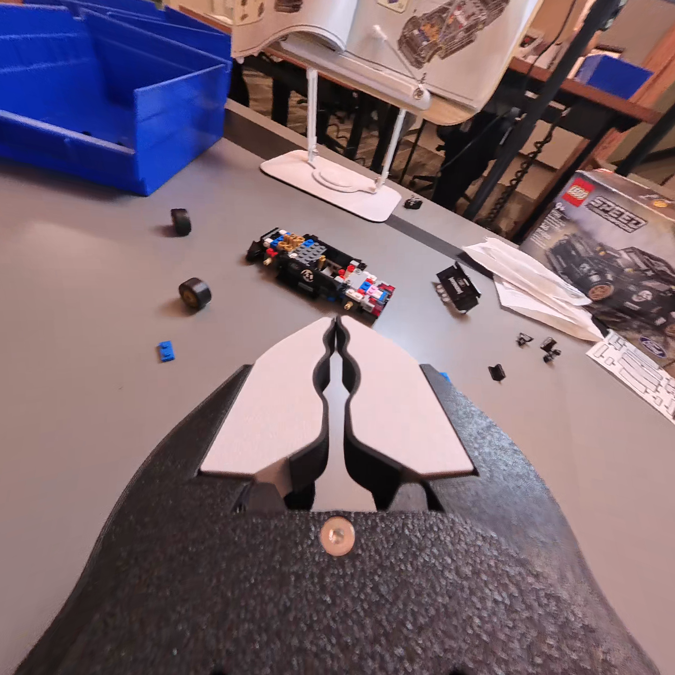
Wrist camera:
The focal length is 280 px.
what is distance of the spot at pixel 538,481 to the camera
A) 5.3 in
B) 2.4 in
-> B
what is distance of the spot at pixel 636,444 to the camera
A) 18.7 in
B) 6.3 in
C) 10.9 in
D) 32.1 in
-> C
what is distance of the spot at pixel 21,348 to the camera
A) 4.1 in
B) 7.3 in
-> B
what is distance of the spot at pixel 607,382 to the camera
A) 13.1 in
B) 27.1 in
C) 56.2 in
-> A
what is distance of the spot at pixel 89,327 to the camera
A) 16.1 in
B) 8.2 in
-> B
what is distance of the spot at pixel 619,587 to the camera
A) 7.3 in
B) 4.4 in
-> A
